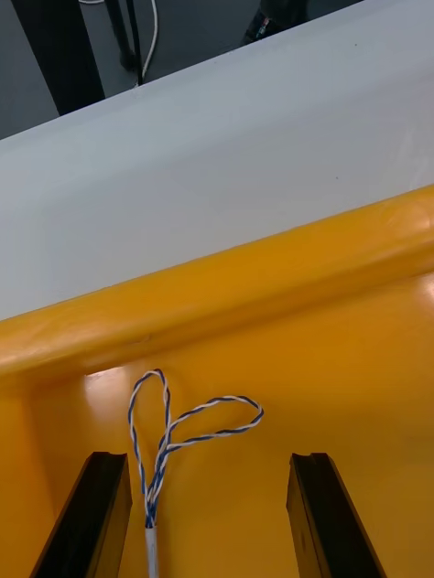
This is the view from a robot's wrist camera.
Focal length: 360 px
Question: Find the distance between point (191, 302) and the camera. (in m) Number only.
Answer: 0.094

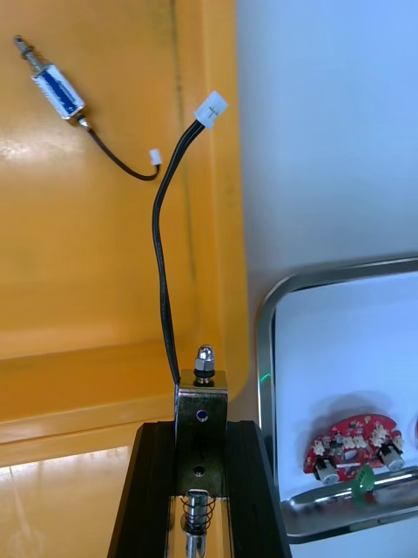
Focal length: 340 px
Question: Find the distance between point (217, 211) and the camera. (in m) Number only.
Answer: 0.176

